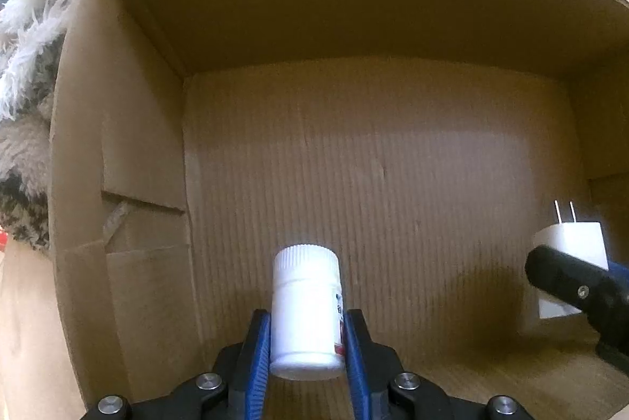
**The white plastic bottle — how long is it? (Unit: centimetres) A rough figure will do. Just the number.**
5

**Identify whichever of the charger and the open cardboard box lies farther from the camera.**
open cardboard box

